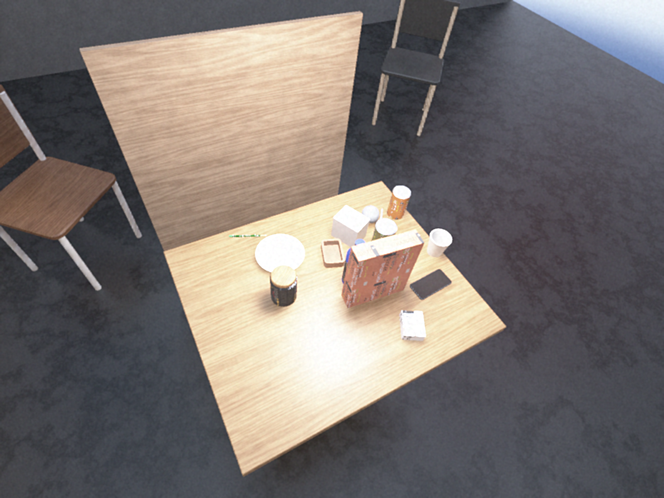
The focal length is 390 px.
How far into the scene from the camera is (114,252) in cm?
219.4

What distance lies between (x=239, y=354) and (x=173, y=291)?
1.142 metres

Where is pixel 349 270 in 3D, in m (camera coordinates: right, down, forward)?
(0.049, 0.061, 1.115)

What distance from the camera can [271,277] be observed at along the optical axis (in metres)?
1.122

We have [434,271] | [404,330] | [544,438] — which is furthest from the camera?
[544,438]

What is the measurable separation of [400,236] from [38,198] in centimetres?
172.0

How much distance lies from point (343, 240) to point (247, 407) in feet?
2.071

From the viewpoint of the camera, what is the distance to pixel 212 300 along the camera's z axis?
1198 mm

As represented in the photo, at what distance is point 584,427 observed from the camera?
182.6 cm

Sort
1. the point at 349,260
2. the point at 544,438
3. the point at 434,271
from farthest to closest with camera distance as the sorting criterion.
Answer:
the point at 544,438, the point at 434,271, the point at 349,260

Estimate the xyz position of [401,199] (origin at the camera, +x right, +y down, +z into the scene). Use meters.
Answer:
(0.249, -0.177, 1.386)

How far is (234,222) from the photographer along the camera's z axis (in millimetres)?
1833

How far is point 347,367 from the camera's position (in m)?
1.105

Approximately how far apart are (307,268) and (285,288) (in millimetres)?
195

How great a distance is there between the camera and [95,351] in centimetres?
184.2

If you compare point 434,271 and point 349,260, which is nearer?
point 349,260

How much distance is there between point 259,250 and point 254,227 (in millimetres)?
117

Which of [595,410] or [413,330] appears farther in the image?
[595,410]

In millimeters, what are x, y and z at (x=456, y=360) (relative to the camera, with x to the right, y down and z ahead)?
(636, 572, 1976)

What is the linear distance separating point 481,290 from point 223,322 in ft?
5.344

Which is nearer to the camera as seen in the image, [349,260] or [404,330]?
[349,260]

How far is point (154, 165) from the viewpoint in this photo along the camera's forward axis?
1405 millimetres

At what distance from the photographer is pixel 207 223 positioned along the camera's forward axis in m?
1.752
